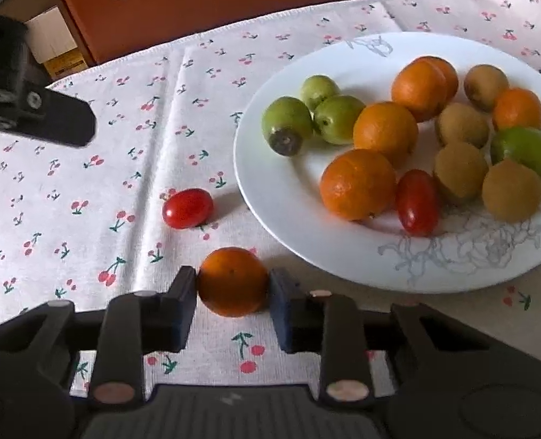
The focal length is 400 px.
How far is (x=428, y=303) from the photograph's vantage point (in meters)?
0.15

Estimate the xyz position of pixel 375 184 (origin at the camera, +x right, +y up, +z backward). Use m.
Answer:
(0.045, 0.014, -0.164)

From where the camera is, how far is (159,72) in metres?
0.33

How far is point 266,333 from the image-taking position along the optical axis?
0.16m

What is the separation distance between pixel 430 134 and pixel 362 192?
0.216 ft

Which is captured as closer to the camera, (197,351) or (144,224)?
(197,351)

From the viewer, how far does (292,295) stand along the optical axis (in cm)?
11.0

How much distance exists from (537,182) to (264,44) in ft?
0.82

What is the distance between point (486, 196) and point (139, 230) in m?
0.18

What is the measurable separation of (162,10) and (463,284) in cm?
34.5

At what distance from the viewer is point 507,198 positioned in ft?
0.47

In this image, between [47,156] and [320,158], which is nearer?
[320,158]

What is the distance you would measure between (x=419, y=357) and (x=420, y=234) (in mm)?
103

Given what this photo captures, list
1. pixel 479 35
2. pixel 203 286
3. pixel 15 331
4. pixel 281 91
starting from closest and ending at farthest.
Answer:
1. pixel 15 331
2. pixel 203 286
3. pixel 281 91
4. pixel 479 35

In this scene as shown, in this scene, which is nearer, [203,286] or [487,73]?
[203,286]

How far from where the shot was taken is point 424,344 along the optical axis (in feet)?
0.24

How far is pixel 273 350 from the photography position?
15.6 cm

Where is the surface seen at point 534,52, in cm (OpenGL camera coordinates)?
(21.2, 12.3, -24.1)

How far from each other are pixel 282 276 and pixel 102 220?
0.14 m

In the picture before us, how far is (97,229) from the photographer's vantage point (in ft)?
0.72

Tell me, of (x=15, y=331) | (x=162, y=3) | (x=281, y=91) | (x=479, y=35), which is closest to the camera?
(x=15, y=331)

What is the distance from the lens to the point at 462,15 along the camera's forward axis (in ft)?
0.95

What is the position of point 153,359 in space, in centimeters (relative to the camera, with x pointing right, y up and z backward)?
(-5.0, -6.3, -16.2)
